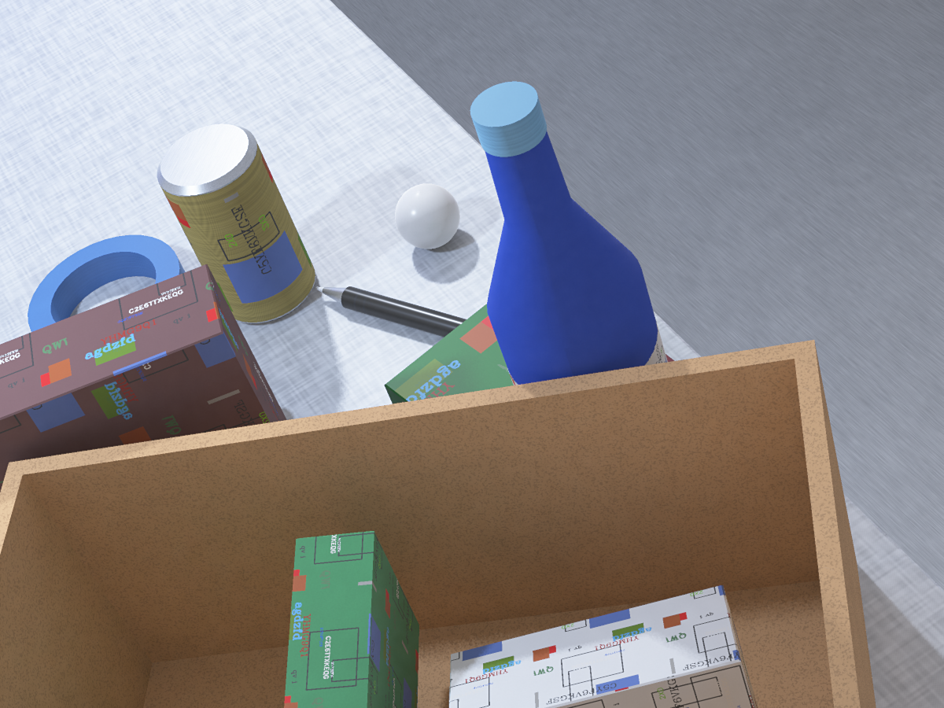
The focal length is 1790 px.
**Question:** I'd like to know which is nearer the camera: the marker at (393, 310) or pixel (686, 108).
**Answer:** the marker at (393, 310)

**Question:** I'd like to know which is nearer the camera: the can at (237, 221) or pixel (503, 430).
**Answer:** pixel (503, 430)

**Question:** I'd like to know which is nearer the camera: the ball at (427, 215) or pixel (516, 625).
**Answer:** pixel (516, 625)

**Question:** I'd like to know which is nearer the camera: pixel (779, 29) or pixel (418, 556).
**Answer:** pixel (418, 556)

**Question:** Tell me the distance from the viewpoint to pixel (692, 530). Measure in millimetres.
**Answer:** about 896 mm

